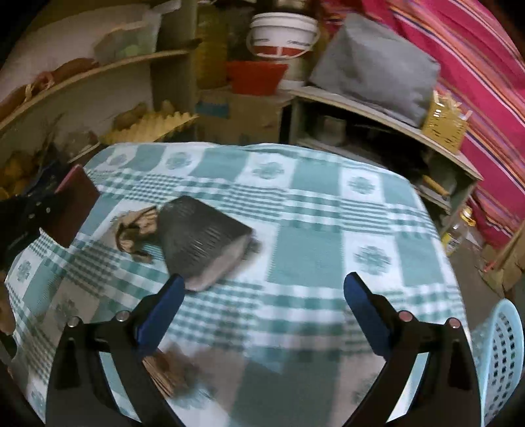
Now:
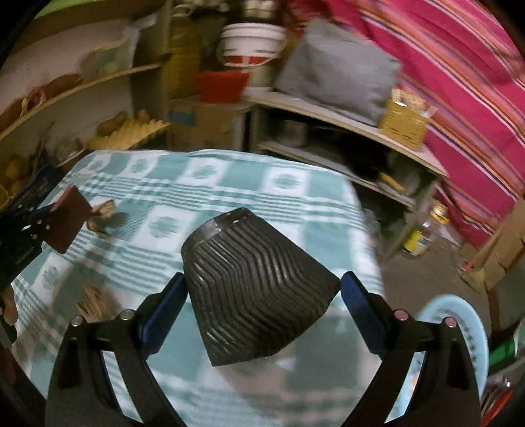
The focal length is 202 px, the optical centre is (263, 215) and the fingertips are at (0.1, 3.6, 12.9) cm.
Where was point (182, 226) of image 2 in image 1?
[262, 242]
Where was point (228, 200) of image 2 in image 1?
[310, 206]
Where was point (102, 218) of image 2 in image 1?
[141, 233]
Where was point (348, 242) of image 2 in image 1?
[435, 254]
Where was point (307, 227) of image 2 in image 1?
[398, 238]
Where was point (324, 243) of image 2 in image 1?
[416, 255]
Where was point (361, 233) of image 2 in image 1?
[439, 242]
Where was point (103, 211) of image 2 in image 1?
[142, 223]
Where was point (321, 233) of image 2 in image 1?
[412, 245]
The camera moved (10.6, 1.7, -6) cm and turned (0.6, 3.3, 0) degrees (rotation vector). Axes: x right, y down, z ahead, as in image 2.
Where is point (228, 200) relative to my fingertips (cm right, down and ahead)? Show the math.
In image 1: (310, 206)
Lens distortion: small
With the camera's turn undone = (310, 206) rotated by (-0.6, -3.3, 0) degrees = (298, 208)
Disparity in x = 298 - 228 = 70 px
Pixels from centre = 298 - 263 = 35 px
Depth = (focal length × move right - pixels from centre × move ahead) / disparity = (202 × 10.6 - 35 × (-6)) / 70 = (2141.2 - (-210)) / 70 = 2351.2 / 70 = 33.6 cm
Right of the camera = (x - centre x) × depth / focal length = (228 - 263) × 33.6 / 202 = -5.8 cm
Down from the camera = (y - centre y) × depth / focal length = (200 - 215) × 33.6 / 202 = -2.5 cm
Offset = (right, down, depth) - fingertips = (-5.8, -2.5, 33.6) - (0.1, 3.6, 12.9) = (-5.9, -6.1, 20.7) cm
Between the fingers? no
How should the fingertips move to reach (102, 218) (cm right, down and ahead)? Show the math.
In image 1: (141, 233)
Lens distortion: too large to triangulate
Depth by eye ≈ 23.5 cm
Right of the camera ≈ -24.5 cm
Down from the camera ≈ 0.5 cm
Offset = (right, down, depth) - fingertips = (-24.5, 0.5, 23.5) - (0.1, 3.6, 12.9) = (-24.6, -3.1, 10.6) cm
Between the fingers? no
